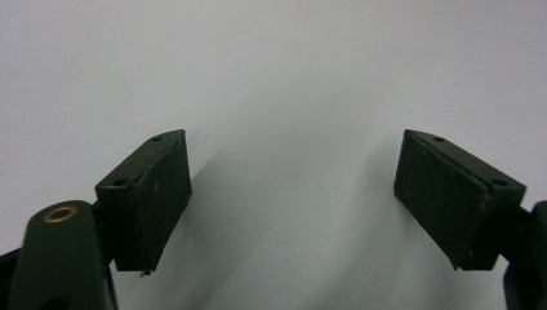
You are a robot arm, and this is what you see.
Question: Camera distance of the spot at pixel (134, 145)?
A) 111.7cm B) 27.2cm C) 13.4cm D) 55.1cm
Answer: C

